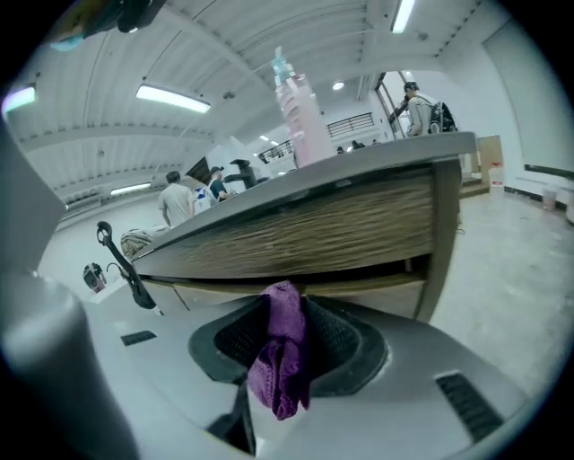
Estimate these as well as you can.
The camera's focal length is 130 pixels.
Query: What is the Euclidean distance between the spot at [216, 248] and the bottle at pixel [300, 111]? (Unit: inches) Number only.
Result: 6.5
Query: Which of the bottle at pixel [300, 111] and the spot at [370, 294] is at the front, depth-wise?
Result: spot at [370, 294]
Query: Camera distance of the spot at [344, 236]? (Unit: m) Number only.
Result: 0.068
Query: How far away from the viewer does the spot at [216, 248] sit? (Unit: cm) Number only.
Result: 10.1
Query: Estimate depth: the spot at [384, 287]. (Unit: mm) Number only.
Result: 74
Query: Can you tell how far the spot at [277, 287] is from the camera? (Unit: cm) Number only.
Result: 10.6
